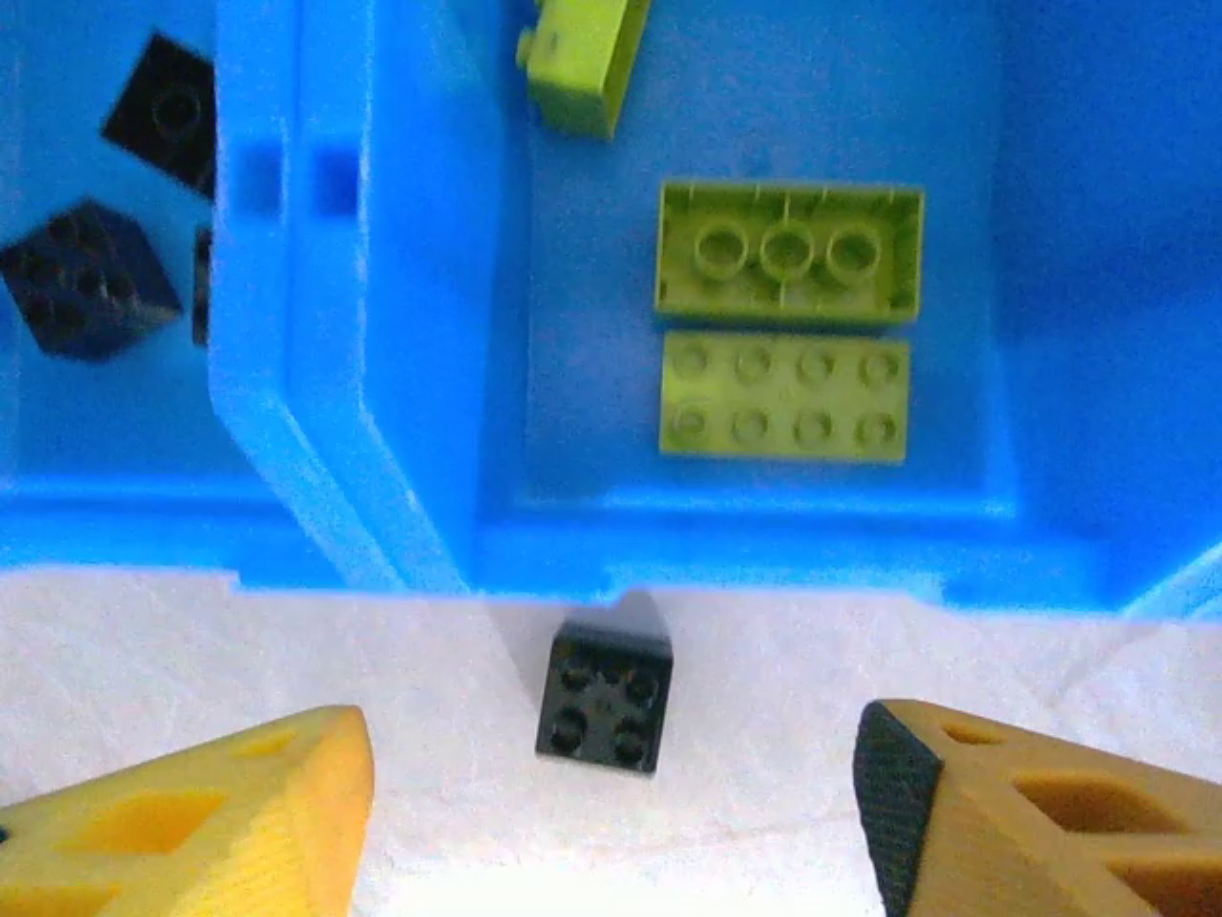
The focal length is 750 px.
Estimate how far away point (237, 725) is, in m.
0.218
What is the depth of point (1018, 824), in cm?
6.1
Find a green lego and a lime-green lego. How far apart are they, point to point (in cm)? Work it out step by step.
Green lego: at (579, 52), depth ≈ 18.0 cm
Lime-green lego: at (760, 396), depth ≈ 19.4 cm
Difference in the image plane ≈ 9.4 cm
Depth difference = 19.4 − 18.0 = 1.4 cm
Straight-line distance = √(difference in the image plane² + depth difference²) = √(9.4² + 1.4²) = 9.5 cm
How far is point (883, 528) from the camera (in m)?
0.165
